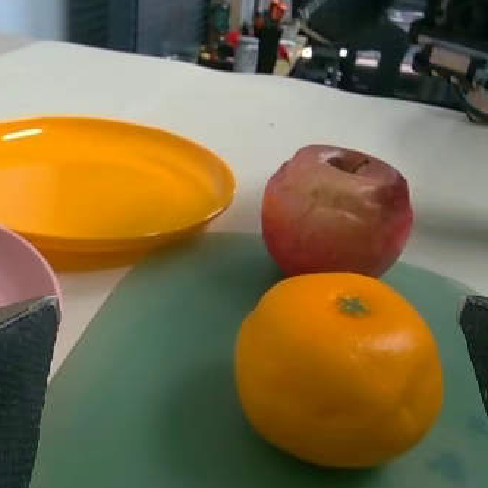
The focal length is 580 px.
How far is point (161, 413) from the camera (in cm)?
22.9
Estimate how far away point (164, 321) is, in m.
0.280
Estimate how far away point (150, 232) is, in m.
0.352
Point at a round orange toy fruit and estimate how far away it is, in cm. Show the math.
Location: (339, 365)
Endpoints: (236, 370), (441, 370)
Apparent span = 441 - 236 = 205 px
Actual span: about 7.0 cm
Depth = focal length * actual span / apparent span = 580 * 7.0 / 205 = 19.8 cm
